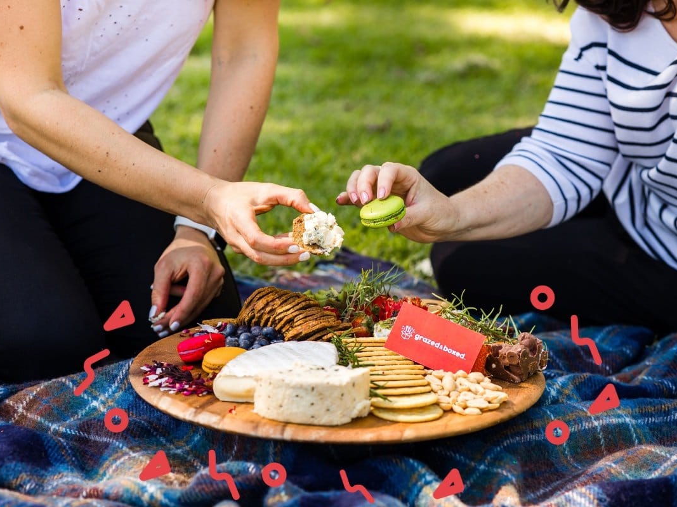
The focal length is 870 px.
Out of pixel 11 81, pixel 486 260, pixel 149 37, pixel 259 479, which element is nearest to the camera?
pixel 259 479

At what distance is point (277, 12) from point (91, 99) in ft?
2.45

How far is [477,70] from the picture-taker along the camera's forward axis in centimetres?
755

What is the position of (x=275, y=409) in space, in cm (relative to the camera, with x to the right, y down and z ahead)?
(-13, 32, 178)

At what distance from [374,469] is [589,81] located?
5.27 feet

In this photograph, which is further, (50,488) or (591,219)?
(591,219)

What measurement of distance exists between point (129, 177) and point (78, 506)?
88 centimetres

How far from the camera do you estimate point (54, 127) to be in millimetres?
2253

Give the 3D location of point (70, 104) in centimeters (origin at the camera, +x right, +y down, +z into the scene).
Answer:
(-69, -39, 226)

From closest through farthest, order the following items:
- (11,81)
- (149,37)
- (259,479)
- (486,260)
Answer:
(259,479), (11,81), (149,37), (486,260)

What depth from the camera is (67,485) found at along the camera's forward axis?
1866 mm

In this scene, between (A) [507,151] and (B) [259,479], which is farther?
(A) [507,151]

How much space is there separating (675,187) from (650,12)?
0.54m

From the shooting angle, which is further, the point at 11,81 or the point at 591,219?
the point at 591,219

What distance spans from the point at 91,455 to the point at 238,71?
146 centimetres

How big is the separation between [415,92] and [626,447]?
5.07m

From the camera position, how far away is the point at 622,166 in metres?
3.00

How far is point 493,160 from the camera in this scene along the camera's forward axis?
3354mm

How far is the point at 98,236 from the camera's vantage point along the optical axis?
2792 millimetres

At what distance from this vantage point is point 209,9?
114 inches

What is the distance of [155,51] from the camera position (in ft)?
9.10

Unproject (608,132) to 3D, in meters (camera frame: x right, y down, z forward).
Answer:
(0.90, -0.40, 2.90)

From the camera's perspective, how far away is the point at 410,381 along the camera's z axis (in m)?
1.96
